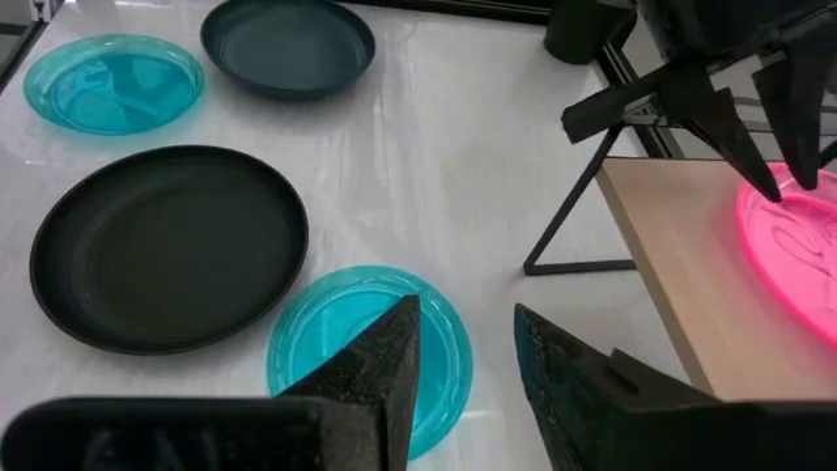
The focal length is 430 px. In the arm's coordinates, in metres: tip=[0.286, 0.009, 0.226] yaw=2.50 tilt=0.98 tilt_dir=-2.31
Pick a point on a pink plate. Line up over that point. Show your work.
Pink plate: pixel (789, 229)
Spot straight below the gripper: (385, 451)
Gap right in the image ~ 0.255 m
Gap up in the image ~ 0.122 m
Image right, in the arm's axes = (cos(yaw), sin(yaw)) = (cos(2.50), sin(2.50)) = (-0.801, 0.598)
Image up, in the arm's axes = (-sin(yaw), cos(yaw)) = (-0.598, -0.801)
Move = gap right * image right + gap up * image up = 0.255 * (-0.801, 0.598) + 0.122 * (-0.598, -0.801) = (-0.277, 0.055) m
New position = tip + move = (0.286, 0.009) + (-0.277, 0.055) = (0.009, 0.064) m
Distance to move = sqrt((-0.277)**2 + 0.055**2) = 0.282 m
Lined up to begin with (within 0.02 m)? 0.282 >= 0.02, so no
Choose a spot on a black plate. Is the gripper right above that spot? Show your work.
Black plate: pixel (170, 246)
Spot straight below the gripper: (385, 451)
Gap right in the image ~ -0.190 m
Gap up in the image ~ 0.147 m
Image right, in the arm's axes = (cos(yaw), sin(yaw)) = (cos(2.50), sin(2.50)) = (-0.801, 0.598)
Image up, in the arm's axes = (-sin(yaw), cos(yaw)) = (-0.598, -0.801)
Move = gap right * image right + gap up * image up = -0.190 * (-0.801, 0.598) + 0.147 * (-0.598, -0.801) = (0.064, -0.231) m
New position = tip + move = (0.286, 0.009) + (0.064, -0.231) = (0.350, -0.222) m
Distance to move = sqrt(0.064**2 + (-0.231)**2) = 0.240 m
Lined up (within 0.02 m)? 0.240 >= 0.02, so no
